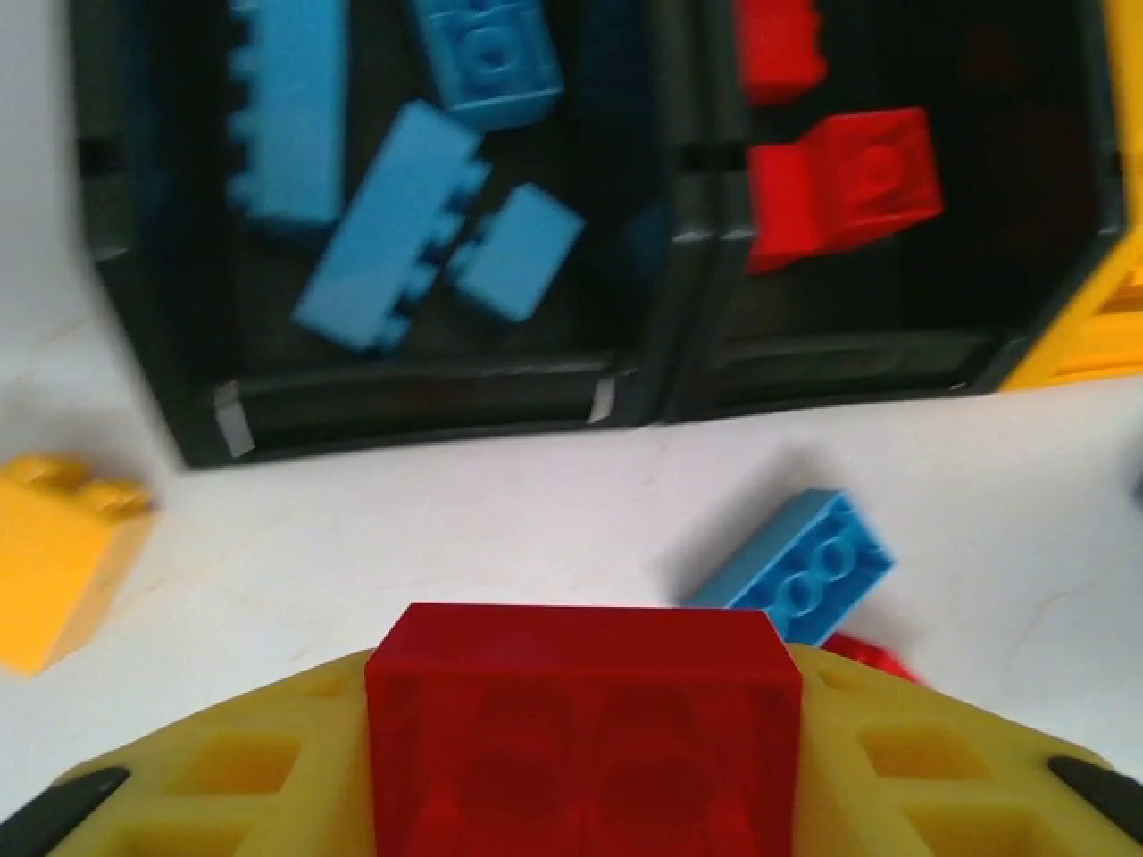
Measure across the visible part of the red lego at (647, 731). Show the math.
Real size ≈ 4.3 cm
Opposite edges: (372, 731), (799, 731)
Apparent size = 799 − 372 = 427 px
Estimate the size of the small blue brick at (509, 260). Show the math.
Real size ≈ 3.4 cm
Opposite edges: (481, 305), (550, 196)
Apparent size = √((550 − 481)² + (305 − 196)²) = 129 px
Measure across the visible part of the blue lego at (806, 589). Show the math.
Real size ≈ 3.7 cm
Opposite edges: (752, 537), (840, 622)
Apparent size = √((840 − 752)² + (622 − 537)²) = 122 px
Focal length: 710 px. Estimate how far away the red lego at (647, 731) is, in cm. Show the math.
Distance from the camera = focal length × real size ÷ apparent size = 710 × 4.3 ÷ 427 = 7.1 cm
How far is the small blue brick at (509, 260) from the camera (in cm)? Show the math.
Distance from the camera = focal length × real size ÷ apparent size = 710 × 3.4 ÷ 129 = 18.7 cm
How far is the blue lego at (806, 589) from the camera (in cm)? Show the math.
Distance from the camera = focal length × real size ÷ apparent size = 710 × 3.7 ÷ 122 = 21.5 cm
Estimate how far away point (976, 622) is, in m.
0.258
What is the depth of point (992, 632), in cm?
26.0
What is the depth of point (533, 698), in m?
0.070
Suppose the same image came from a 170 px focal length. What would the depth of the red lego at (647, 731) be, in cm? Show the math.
Distance from the camera = focal length × real size ÷ apparent size = 170 × 4.3 ÷ 427 = 1.7 cm
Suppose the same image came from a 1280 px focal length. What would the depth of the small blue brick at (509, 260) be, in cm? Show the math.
Distance from the camera = focal length × real size ÷ apparent size = 1280 × 3.4 ÷ 129 = 33.7 cm
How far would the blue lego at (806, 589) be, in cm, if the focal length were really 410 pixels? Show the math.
Distance from the camera = focal length × real size ÷ apparent size = 410 × 3.7 ÷ 122 = 12.4 cm
